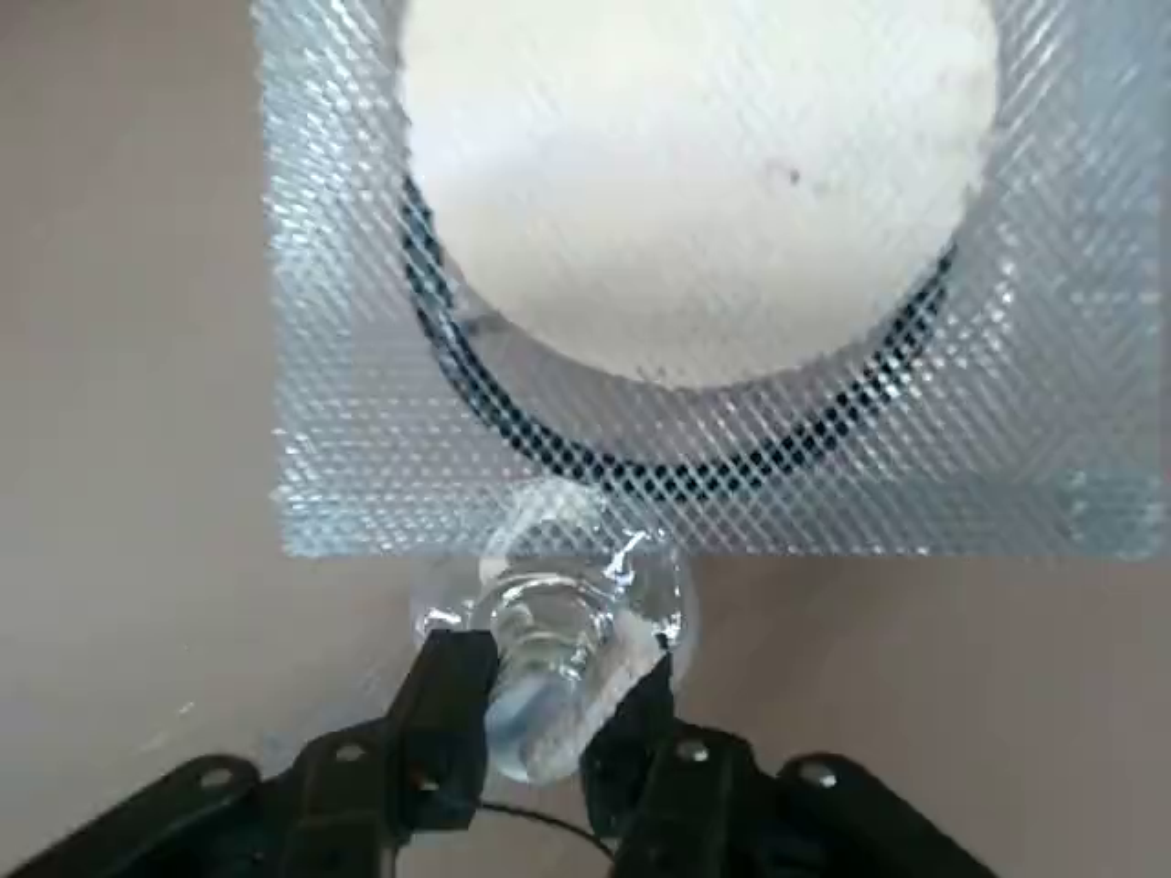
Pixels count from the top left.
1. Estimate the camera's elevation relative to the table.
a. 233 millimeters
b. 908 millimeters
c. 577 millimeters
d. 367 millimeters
a. 233 millimeters
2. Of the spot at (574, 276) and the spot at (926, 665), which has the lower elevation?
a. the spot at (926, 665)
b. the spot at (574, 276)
a. the spot at (926, 665)
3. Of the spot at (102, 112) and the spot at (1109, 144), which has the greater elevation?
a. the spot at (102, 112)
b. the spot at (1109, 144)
b. the spot at (1109, 144)
